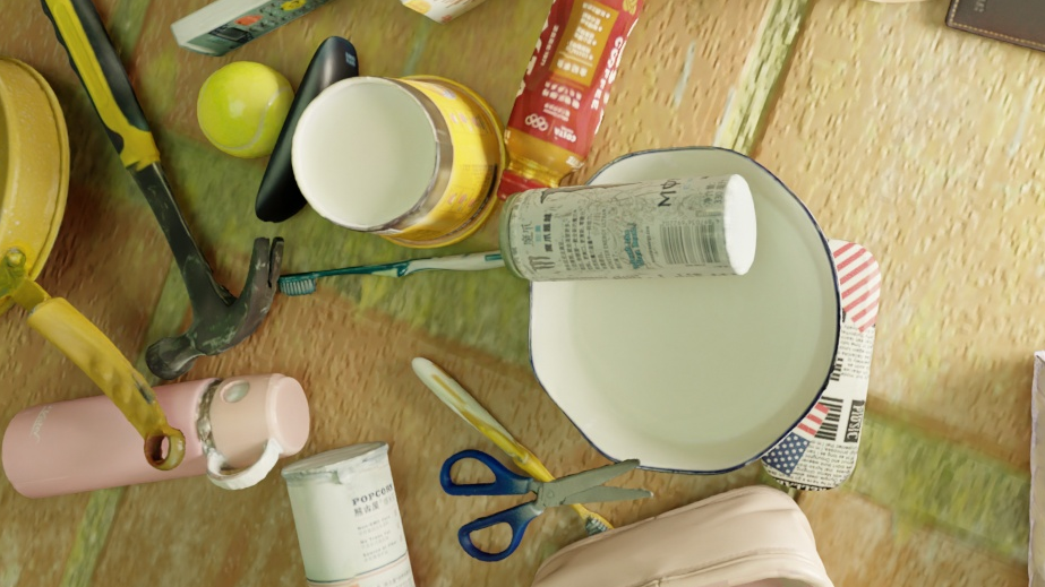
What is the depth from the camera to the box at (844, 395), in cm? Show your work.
Edges: (867, 248), (793, 488)
Actual size across the line of sight ≈ 16.2 cm
Size in pixels = √((867 − 793)² + (488 − 248)²) = 251 px
Focal length ≈ 1040 px
Distance = focal length × actual size / size in pixels = 1040 × 16.2 / 251 = 67.1 cm
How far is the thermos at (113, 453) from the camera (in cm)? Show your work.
Edges: (0, 451), (310, 428)
Actual size across the line of sight ≈ 21.3 cm
Size in pixels = √((310 − 0)² + (451 − 428)²) = 311 px
Distance = focal length × actual size / size in pixels = 1040 × 21.3 / 311 = 71.2 cm
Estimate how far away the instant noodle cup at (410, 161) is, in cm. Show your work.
Edges: (290, 158), (506, 158)
Actual size across the line of sight ≈ 13.8 cm
Size in pixels = 506 − 290 = 216 px
Distance = focal length × actual size / size in pixels = 1040 × 13.8 / 216 = 66.4 cm
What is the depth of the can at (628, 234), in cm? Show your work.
Edges: (499, 239), (756, 222)
Actual size across the line of sight ≈ 15.2 cm
Size in pixels = √((756 − 499)² + (239 − 222)²) = 258 px
Distance = focal length × actual size / size in pixels = 1040 × 15.2 / 258 = 61.3 cm
